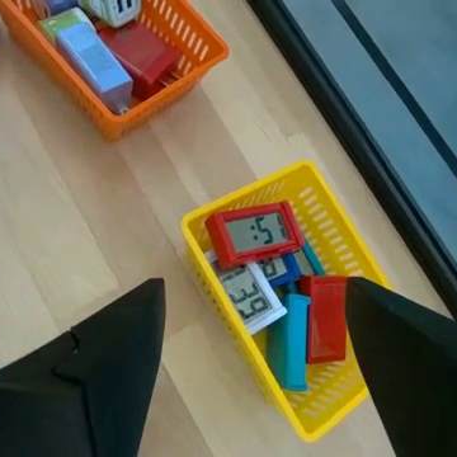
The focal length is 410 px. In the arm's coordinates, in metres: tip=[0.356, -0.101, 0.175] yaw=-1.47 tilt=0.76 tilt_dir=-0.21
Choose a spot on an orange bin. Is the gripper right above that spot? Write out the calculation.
Orange bin: at (170, 18)
Going straight down, the gripper lands at: (156, 347)
Offset right in the picture ≈ -0.010 m (measured in the arm's xy plane; from this camera angle, the point appears right of the landing spot)
Offset up in the picture ≈ 0.246 m
Picture right, in the arm's axes = (cos(yaw), sin(yaw)) = (cos(-1.47), sin(-1.47)) = (0.101, -0.995)
Picture up, in the arm's axes = (-sin(yaw), cos(yaw)) = (0.995, 0.101)
Move = offset right * picture right + offset up * picture up = -0.010 * (0.101, -0.995) + 0.246 * (0.995, 0.101) = (0.244, 0.035) m
Goal = tip + move = (0.356, -0.101) + (0.244, 0.035) = (0.600, -0.066) m
Distance to move = sqrt(0.244^2 + 0.035^2) = 0.246 m
Lined up (within 0.02 m)? 0.246 >= 0.02, so no
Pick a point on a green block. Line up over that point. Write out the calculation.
Green block: at (64, 19)
Going straight down, the gripper lands at: (156, 347)
Offset right in the picture ≈ -0.087 m
Offset up in the picture ≈ 0.222 m
Picture right, in the arm's axes = (cos(yaw), sin(yaw)) = (cos(-1.47), sin(-1.47)) = (0.101, -0.995)
Picture up, in the arm's axes = (-sin(yaw), cos(yaw)) = (0.995, 0.101)
Move = offset right * picture right + offset up * picture up = -0.087 * (0.101, -0.995) + 0.222 * (0.995, 0.101) = (0.212, 0.109) m
Goal = tip + move = (0.356, -0.101) + (0.212, 0.109) = (0.568, 0.008) m
Distance to move = sqrt(0.212^2 + 0.109^2) = 0.238 m
Lined up to begin with (within 0.02 m)? 0.238 >= 0.02, so no
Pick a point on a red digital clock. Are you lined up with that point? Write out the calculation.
Red digital clock: at (255, 234)
Going straight down, the gripper lands at: (156, 347)
Offset right in the picture ≈ 0.054 m
Offset up in the picture ≈ 0.070 m
Picture right, in the arm's axes = (cos(yaw), sin(yaw)) = (cos(-1.47), sin(-1.47)) = (0.101, -0.995)
Picture up, in the arm's axes = (-sin(yaw), cos(yaw)) = (0.995, 0.101)
Move = offset right * picture right + offset up * picture up = 0.054 * (0.101, -0.995) + 0.070 * (0.995, 0.101) = (0.075, -0.047) m
Goal = tip + move = (0.356, -0.101) + (0.075, -0.047) = (0.431, -0.148) m
Distance to move = sqrt(0.075^2 + (-0.047)^2) = 0.089 m
Lined up (within 0.02 m)? 0.089 >= 0.02, so no
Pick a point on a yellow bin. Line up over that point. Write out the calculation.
Yellow bin: at (315, 408)
Going straight down, the gripper lands at: (156, 347)
Offset right in the picture ≈ 0.098 m
Offset up in the picture ≈ -0.038 m
Picture right, in the arm's axes = (cos(yaw), sin(yaw)) = (cos(-1.47), sin(-1.47)) = (0.101, -0.995)
Picture up, in the arm's axes = (-sin(yaw), cos(yaw)) = (0.995, 0.101)
Move = offset right * picture right + offset up * picture up = 0.098 * (0.101, -0.995) + (-0.038) * (0.995, 0.101) = (-0.028, -0.101) m
Goal = tip + move = (0.356, -0.101) + (-0.028, -0.101) = (0.328, -0.202) m
Distance to move = sqrt((-0.028)^2 + (-0.101)^2) = 0.105 m
Lined up to begin with (within 0.02 m)? 0.105 >= 0.02, so no
